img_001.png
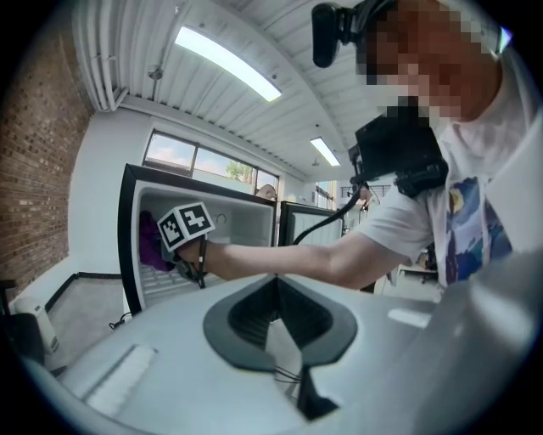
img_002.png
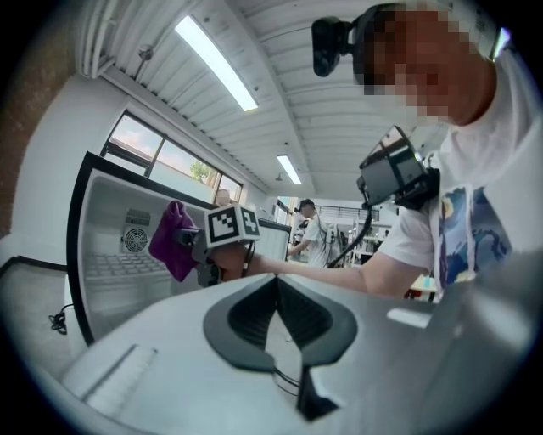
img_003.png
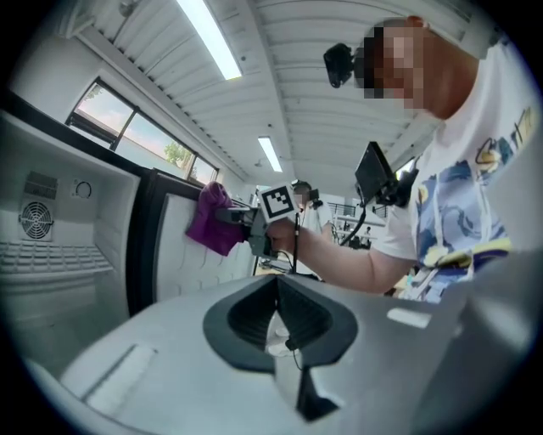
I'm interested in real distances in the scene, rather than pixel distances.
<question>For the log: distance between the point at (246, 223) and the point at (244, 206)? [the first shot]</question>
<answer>0.133 metres.</answer>
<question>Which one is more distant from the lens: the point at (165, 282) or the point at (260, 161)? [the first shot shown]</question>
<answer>The point at (260, 161).</answer>
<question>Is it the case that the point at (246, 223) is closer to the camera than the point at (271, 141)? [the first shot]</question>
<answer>Yes.</answer>
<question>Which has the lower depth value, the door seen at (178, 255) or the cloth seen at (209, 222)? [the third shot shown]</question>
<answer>The door.</answer>
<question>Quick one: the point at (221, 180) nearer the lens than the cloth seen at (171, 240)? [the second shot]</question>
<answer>No.</answer>
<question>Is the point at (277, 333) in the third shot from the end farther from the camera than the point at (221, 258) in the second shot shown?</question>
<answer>Yes.</answer>
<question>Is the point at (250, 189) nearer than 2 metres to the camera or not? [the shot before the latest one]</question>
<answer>No.</answer>
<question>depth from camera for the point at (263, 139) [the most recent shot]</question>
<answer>1.883 metres.</answer>
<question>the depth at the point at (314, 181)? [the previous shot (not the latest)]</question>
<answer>3.655 metres.</answer>
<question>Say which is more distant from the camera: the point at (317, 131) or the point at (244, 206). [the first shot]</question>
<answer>The point at (317, 131).</answer>
